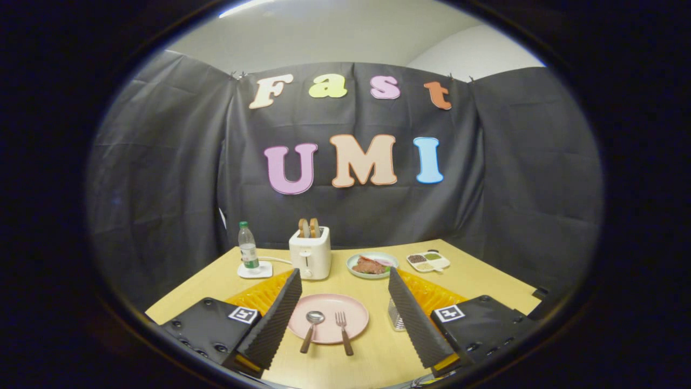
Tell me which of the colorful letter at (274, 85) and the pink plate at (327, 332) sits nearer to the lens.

the pink plate

